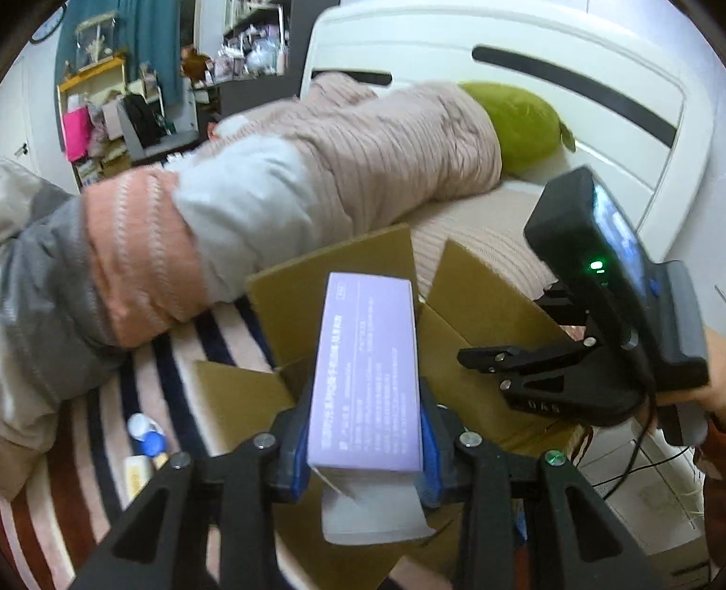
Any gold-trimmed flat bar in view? No
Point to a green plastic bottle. Not in view
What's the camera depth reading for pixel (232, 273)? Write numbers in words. Thirty-one centimetres
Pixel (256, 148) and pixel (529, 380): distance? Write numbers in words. Thirty-six centimetres
